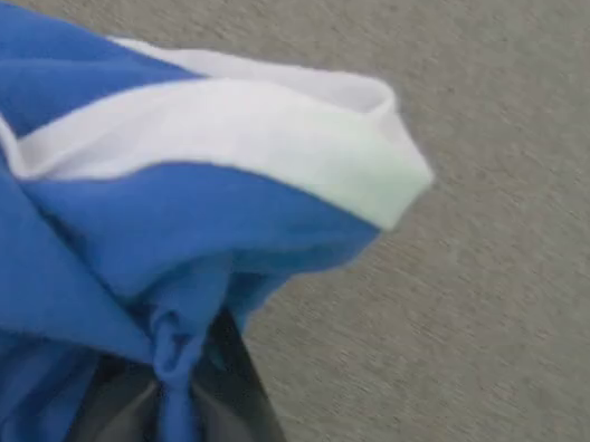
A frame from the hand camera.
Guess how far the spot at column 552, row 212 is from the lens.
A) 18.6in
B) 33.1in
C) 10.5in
C)
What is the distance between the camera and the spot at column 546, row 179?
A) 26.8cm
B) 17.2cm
A)
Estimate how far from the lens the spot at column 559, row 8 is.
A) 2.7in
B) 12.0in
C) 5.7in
B)
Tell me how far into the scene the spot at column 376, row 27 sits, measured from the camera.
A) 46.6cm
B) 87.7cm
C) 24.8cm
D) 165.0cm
C)
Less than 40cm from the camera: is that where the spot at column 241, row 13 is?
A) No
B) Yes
B)
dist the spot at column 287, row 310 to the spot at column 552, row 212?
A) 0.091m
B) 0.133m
B)
